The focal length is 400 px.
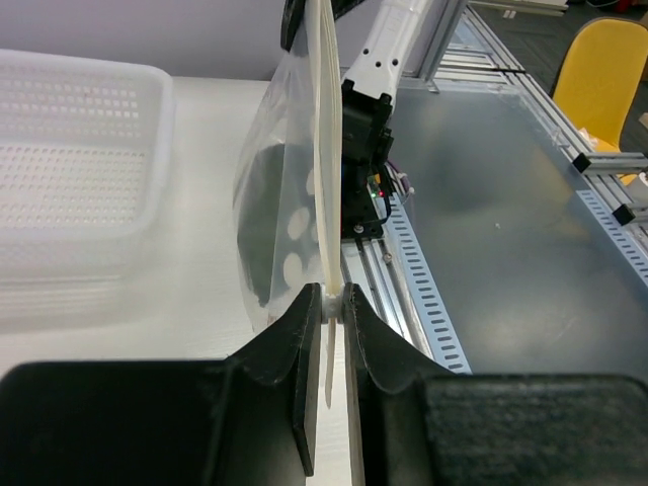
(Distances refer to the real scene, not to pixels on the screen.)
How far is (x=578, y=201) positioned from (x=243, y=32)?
2.088ft

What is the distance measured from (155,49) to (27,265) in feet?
1.406

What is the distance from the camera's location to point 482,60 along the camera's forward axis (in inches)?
36.05

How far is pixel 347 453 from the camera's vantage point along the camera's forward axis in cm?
36.8

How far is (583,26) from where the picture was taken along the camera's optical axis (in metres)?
1.298

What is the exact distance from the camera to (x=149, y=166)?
0.521 metres

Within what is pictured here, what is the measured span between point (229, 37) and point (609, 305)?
71.4 cm

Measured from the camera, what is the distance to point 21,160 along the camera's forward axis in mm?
485

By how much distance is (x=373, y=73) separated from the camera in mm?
442

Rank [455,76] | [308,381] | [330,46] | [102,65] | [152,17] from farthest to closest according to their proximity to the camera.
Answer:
[455,76]
[152,17]
[102,65]
[330,46]
[308,381]

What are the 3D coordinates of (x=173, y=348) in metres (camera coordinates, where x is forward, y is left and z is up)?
(0.393, 0.155, -0.105)

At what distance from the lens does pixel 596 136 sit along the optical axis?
1517mm

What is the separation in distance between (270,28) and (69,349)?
0.568 metres

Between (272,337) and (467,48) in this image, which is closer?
(272,337)

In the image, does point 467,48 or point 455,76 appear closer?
point 455,76

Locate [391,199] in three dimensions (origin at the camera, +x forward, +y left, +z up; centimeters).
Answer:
(57.7, -9.0, 6.4)

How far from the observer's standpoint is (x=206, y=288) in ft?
1.439

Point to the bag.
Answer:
(289,192)
